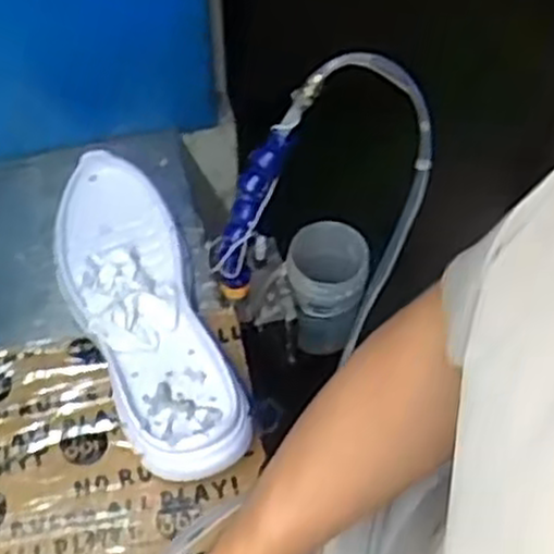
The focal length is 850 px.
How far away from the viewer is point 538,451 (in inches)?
10.47

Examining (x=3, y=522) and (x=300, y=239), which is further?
(x=300, y=239)

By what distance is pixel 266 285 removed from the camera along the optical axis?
769 millimetres

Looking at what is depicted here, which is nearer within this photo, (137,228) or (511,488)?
(511,488)

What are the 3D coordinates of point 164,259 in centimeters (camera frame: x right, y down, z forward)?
(-9.1, -1.3, 69.5)

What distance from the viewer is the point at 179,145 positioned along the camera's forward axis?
0.795m

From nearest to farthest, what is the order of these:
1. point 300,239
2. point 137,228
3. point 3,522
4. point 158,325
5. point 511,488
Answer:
1. point 511,488
2. point 3,522
3. point 158,325
4. point 137,228
5. point 300,239

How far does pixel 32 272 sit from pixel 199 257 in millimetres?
141

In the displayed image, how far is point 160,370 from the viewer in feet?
2.074

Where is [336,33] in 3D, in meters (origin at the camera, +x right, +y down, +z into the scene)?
(0.099, -0.400, 1.463)

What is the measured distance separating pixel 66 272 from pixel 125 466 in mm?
166

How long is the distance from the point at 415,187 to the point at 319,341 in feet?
0.709

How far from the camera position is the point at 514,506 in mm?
279

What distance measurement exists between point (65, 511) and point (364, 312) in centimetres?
31.2

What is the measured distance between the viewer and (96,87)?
2.659 feet

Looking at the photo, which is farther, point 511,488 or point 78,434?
point 78,434

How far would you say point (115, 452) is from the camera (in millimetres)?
615

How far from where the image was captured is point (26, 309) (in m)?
0.700

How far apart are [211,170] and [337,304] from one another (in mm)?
191

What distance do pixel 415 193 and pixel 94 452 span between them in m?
0.312

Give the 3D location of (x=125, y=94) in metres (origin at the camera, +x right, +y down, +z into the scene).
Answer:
(-0.141, -0.169, 0.819)

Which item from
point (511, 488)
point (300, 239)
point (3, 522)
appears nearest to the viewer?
point (511, 488)

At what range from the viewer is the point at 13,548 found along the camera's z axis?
577 mm
